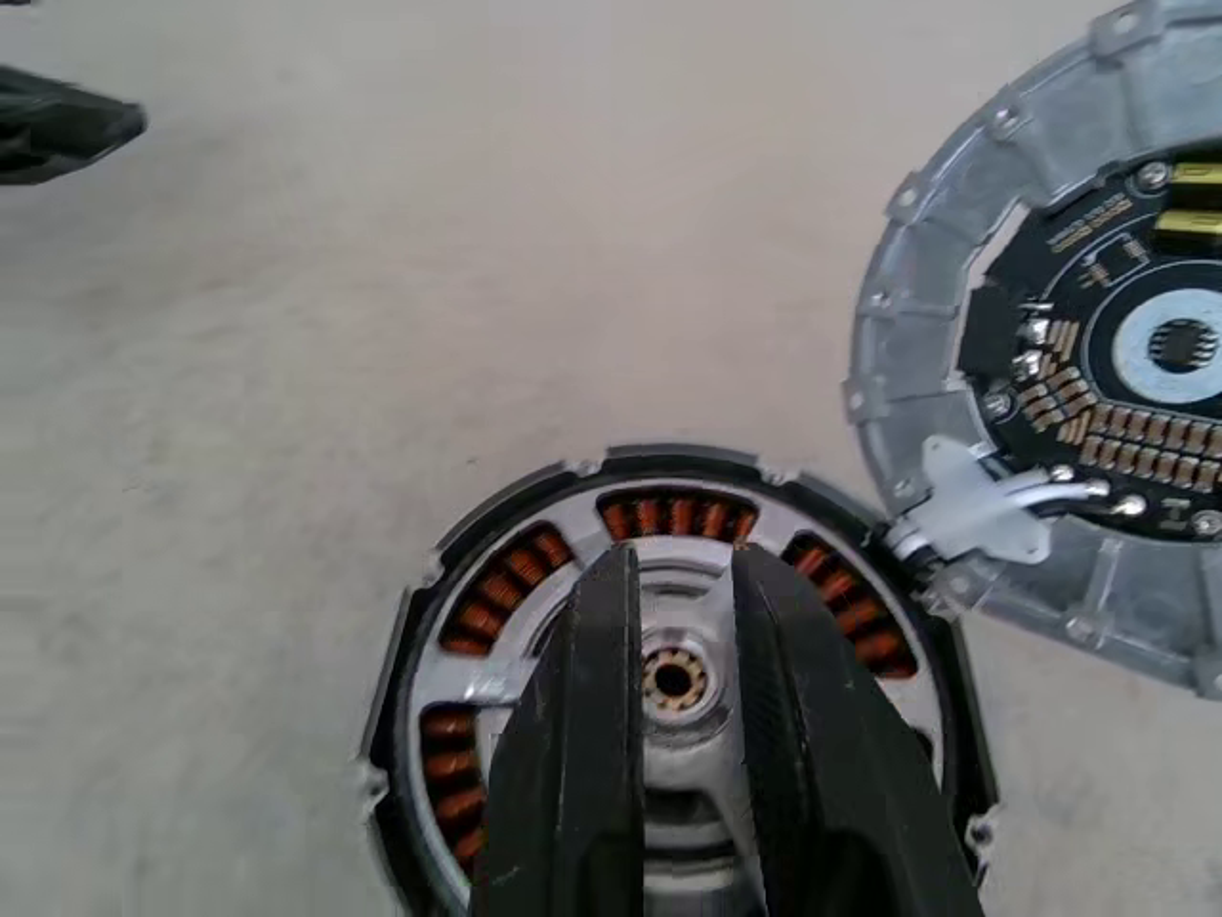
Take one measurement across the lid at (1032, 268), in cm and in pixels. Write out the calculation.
Real size ≈ 7.2 cm
Edge pixels: (1032, 71), (1032, 629)
Size in the image = 629 − 71 = 558 px
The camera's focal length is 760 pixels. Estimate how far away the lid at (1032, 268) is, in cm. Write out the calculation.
Depth = focal length × real size ÷ size in the image = 760 × 7.2 ÷ 558 = 9.8 cm
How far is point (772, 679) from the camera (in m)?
0.075
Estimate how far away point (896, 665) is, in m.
0.094
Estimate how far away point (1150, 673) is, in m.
0.091
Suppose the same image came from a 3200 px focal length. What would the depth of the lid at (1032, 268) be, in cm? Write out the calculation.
Depth = focal length × real size ÷ size in the image = 3200 × 7.2 ÷ 558 = 41.3 cm
